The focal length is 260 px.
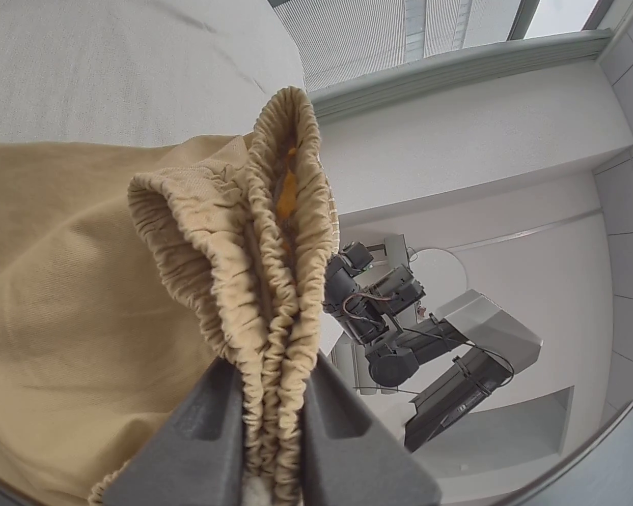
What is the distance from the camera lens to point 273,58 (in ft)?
2.296

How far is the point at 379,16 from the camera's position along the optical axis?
1.078 metres

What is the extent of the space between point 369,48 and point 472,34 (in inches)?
28.47

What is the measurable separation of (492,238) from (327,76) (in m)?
2.037

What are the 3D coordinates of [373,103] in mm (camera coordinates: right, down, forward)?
(446, -1053, 1716)

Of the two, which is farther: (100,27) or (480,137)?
(480,137)

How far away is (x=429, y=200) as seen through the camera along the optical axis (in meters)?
1.961

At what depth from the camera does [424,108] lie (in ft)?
5.602

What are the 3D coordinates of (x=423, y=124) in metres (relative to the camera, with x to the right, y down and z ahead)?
(0.807, -0.886, 1.734)

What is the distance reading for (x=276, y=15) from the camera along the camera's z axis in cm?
91.9

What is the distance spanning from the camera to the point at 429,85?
5.135 feet

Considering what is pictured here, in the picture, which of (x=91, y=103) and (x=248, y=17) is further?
(x=248, y=17)

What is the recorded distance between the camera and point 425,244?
8.020 ft

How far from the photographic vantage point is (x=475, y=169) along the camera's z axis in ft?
5.603

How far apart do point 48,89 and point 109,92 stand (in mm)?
68

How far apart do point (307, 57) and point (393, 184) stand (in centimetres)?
105.2

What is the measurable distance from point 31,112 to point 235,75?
42.3cm

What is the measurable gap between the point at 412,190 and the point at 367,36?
1069 mm

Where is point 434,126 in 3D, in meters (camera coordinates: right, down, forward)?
(0.882, -0.867, 1.718)

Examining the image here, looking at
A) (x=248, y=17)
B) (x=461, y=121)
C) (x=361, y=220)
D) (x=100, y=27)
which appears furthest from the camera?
(x=361, y=220)

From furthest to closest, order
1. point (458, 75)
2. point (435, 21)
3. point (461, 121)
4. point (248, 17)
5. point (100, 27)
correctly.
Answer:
point (461, 121) → point (458, 75) → point (435, 21) → point (248, 17) → point (100, 27)

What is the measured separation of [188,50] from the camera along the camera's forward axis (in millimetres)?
297

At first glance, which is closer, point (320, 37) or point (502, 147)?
point (320, 37)
